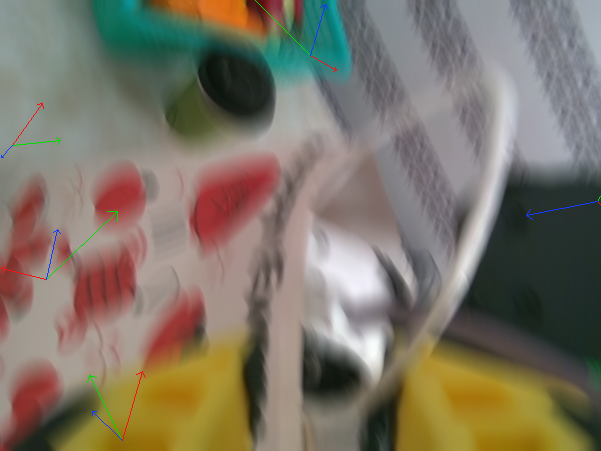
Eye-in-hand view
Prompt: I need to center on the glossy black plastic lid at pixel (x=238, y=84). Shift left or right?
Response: Easy: left.

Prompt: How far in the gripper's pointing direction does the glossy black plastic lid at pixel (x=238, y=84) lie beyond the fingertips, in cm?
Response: Estimated 32.7 cm.

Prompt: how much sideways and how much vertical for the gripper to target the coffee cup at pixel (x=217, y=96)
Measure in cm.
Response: Move the gripper 9.8 cm to the left and 0.3 cm up.

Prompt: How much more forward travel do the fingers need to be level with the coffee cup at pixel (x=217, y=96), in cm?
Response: About 31.1 cm.

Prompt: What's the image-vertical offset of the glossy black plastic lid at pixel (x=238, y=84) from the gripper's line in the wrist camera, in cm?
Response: Offset is 1.1 cm up.

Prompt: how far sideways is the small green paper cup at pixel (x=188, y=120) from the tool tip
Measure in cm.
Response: My estimate is 13.8 cm to the left.

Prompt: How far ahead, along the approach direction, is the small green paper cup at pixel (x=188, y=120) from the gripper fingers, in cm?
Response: 33.9 cm.

